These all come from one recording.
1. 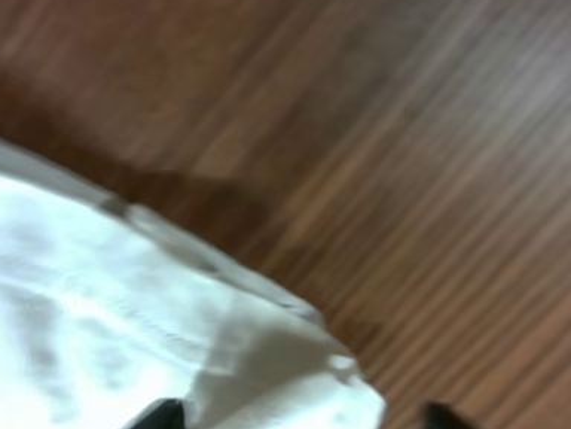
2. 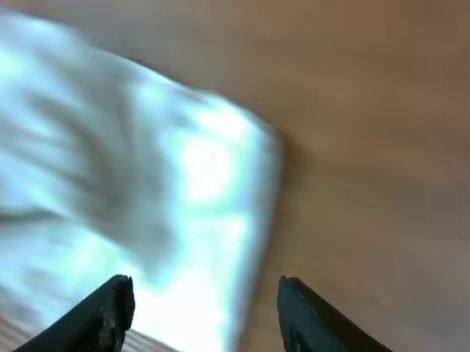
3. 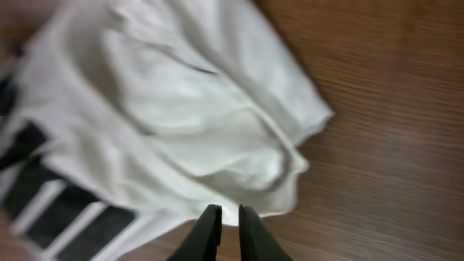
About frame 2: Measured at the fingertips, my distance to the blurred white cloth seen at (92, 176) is 14.1 cm.
